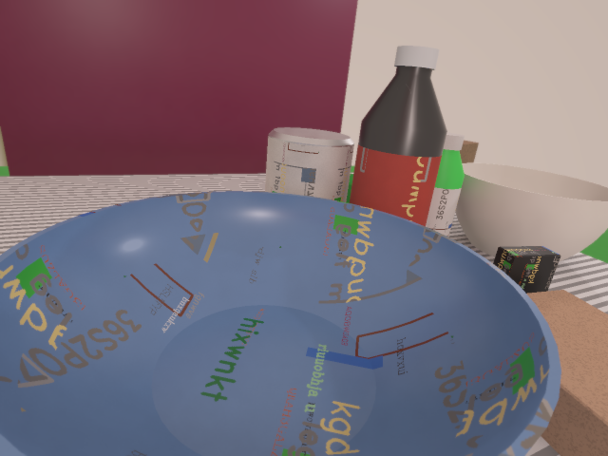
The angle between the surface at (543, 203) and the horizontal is 88 degrees.
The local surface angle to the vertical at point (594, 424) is 0 degrees.
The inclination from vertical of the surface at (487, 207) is 11 degrees.
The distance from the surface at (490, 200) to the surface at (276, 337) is 24.7 cm.
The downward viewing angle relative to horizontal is 21 degrees.
